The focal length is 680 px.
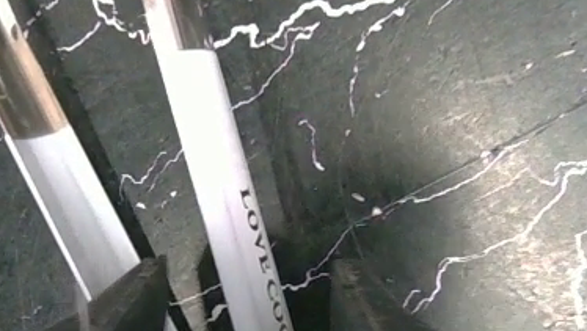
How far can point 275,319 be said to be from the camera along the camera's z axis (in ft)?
0.531

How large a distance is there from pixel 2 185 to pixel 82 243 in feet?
0.092

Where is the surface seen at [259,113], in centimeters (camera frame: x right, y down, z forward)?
(-0.8, -1.3, 16.9)

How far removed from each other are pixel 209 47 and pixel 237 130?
0.071 ft

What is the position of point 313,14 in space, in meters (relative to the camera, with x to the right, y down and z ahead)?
(0.005, -0.036, 0.167)

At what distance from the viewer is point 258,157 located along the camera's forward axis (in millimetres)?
168

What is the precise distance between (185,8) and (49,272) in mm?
77

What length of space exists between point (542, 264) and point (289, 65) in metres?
0.076

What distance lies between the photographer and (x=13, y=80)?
0.589 ft

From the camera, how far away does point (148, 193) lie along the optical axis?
173 mm

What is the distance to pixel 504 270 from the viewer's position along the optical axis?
0.157 m

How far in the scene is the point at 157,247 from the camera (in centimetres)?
17.2

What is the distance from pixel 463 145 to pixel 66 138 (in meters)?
0.100

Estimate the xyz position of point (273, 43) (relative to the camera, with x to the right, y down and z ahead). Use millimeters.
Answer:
(-5, -30, 169)

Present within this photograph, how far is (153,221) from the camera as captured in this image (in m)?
0.172

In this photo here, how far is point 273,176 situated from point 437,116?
41 millimetres

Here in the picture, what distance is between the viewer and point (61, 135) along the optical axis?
177 millimetres

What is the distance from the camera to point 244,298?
0.528 feet
